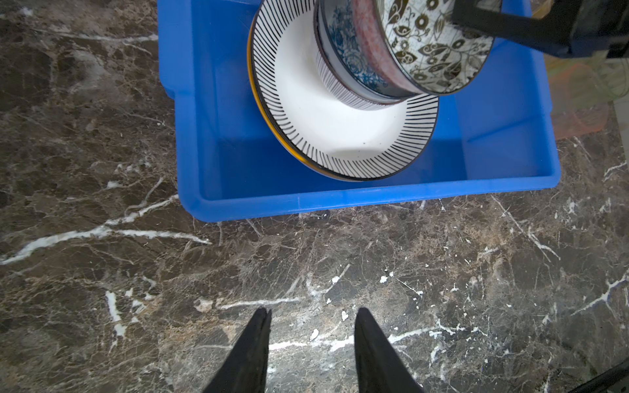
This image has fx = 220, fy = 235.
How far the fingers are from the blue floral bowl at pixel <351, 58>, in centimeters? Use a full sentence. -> Measured from the fingertips, the blue floral bowl at pixel <351, 58> is 15.6 cm away.
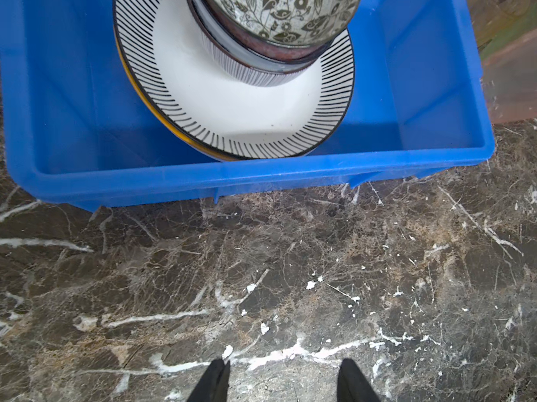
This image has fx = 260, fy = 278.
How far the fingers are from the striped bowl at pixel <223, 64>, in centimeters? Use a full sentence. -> Measured from the fingertips, the striped bowl at pixel <223, 64> is 19.7 cm away.
